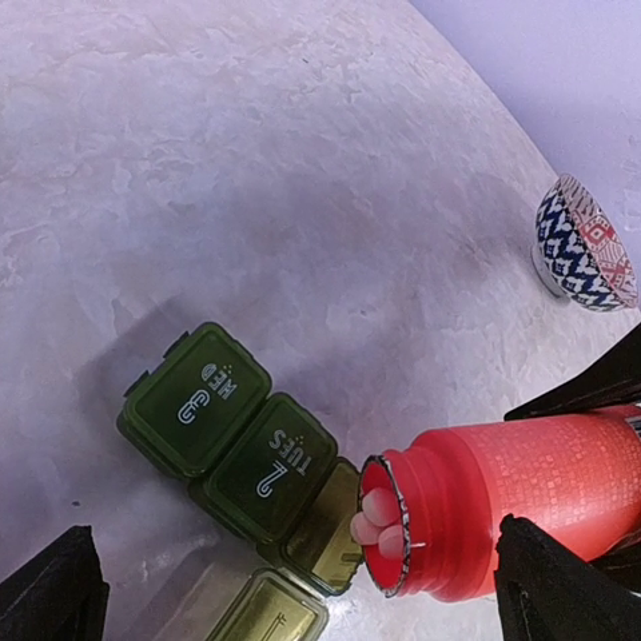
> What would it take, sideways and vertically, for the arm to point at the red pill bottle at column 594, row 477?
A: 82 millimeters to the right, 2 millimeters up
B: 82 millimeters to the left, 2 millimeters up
A: 82 millimeters to the right, 2 millimeters up
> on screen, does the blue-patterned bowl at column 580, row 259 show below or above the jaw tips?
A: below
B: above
B: above
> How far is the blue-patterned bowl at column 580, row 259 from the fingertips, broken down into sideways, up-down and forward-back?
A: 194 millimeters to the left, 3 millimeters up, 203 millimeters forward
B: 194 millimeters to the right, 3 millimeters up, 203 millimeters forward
B: 194 millimeters to the right, 3 millimeters up, 203 millimeters forward
